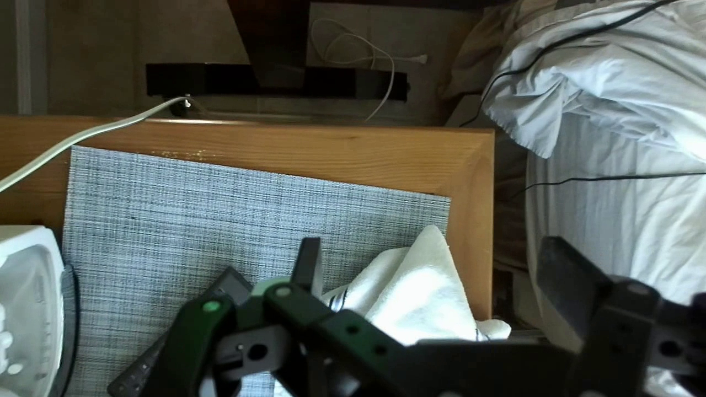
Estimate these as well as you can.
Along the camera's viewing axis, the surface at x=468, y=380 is 8.0 cm out.
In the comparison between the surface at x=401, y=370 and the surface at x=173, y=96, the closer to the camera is the surface at x=401, y=370.
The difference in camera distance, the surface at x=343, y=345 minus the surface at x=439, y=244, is -39.2 cm.
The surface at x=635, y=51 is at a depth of 54.5 cm.
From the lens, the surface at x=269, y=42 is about 68.8 cm away.
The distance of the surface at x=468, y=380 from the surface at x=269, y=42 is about 70.2 cm.
